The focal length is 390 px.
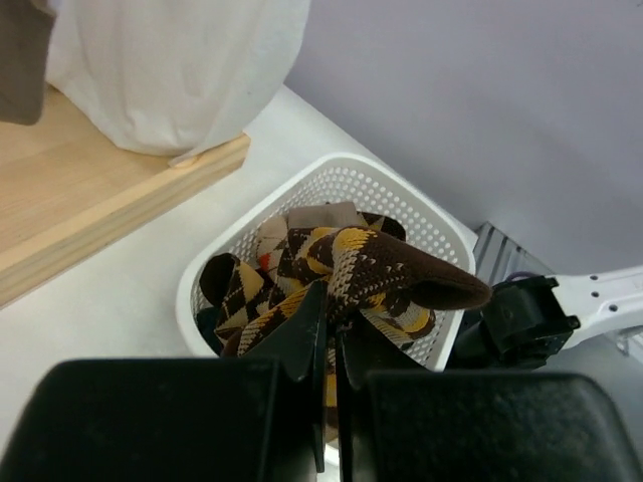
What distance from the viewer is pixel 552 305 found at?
39.1 cm

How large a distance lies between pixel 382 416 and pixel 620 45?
661 millimetres

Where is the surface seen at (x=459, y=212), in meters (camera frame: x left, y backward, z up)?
(-0.251, -0.741, 0.055)

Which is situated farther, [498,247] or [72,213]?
[498,247]

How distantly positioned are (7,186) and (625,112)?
2.490ft

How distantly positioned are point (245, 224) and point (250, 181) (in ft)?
0.587

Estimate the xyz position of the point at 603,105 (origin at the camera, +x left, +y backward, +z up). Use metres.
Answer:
(-0.390, -0.547, 0.191)

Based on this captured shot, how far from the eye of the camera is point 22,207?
0.381 meters

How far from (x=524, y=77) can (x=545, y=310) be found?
0.372 m

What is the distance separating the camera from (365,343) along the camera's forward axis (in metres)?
0.088

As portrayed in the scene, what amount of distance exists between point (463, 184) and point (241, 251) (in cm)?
47.6

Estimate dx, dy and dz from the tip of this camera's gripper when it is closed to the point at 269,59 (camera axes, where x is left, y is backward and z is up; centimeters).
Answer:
(5.6, -22.6, 19.4)

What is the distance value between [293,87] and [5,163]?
50.7cm

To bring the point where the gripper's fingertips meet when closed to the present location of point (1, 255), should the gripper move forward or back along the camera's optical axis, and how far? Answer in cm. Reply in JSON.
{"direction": "forward", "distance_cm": 15.5}

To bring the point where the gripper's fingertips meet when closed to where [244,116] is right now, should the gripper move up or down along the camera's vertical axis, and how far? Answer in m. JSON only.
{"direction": "up", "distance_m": 0.155}

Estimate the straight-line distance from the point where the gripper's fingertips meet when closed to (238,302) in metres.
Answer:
0.208

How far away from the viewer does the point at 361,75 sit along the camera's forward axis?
694 mm

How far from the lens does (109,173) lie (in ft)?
1.464

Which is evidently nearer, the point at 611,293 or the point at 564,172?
the point at 611,293

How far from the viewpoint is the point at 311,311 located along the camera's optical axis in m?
0.111

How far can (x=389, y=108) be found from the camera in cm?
70.2

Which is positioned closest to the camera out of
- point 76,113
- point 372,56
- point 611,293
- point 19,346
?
point 19,346

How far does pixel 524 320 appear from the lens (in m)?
0.389

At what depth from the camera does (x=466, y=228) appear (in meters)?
0.690

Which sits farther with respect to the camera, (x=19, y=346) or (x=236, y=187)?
(x=236, y=187)

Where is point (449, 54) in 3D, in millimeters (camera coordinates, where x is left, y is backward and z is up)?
(-193, -610, 293)

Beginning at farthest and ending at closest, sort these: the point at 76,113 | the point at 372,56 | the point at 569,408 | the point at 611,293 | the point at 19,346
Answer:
1. the point at 372,56
2. the point at 76,113
3. the point at 611,293
4. the point at 19,346
5. the point at 569,408
